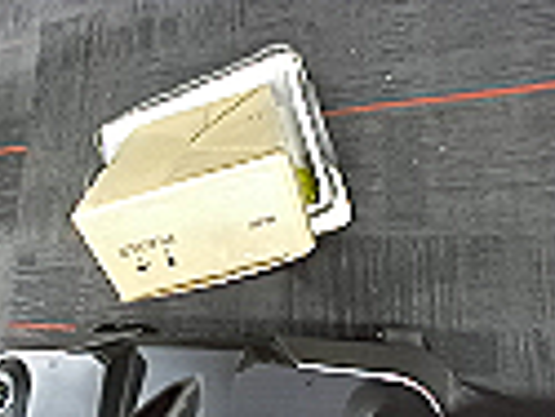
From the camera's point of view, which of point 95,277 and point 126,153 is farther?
point 95,277

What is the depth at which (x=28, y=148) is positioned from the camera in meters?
0.992

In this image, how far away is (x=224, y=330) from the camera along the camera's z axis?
740 millimetres

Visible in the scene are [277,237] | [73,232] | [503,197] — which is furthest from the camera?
[73,232]

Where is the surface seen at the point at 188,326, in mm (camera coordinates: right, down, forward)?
(-177, 235, 765)

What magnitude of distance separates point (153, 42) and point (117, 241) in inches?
25.96

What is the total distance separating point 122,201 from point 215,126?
0.212 m

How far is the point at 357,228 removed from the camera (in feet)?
2.326

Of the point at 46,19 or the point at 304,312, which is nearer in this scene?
the point at 304,312

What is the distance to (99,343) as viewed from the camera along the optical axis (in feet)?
1.870

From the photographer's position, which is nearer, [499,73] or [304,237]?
[304,237]

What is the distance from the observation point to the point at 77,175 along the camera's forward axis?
3.034 feet

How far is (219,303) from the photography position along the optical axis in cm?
75.6

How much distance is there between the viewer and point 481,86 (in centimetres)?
69.3

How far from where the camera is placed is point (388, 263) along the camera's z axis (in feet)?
2.234

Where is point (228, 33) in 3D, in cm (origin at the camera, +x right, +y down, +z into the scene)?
(-11.0, -39.4, 86.9)

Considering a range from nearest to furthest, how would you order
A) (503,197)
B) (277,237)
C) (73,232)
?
(277,237) < (503,197) < (73,232)

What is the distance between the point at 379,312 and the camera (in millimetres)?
669

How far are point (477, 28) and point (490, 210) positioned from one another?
1.101ft

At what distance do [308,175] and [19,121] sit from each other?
2.758 ft

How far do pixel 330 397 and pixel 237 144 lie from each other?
1.024 ft

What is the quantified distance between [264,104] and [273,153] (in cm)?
19.6

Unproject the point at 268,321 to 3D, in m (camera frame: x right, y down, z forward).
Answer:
(-0.017, 0.212, 0.721)
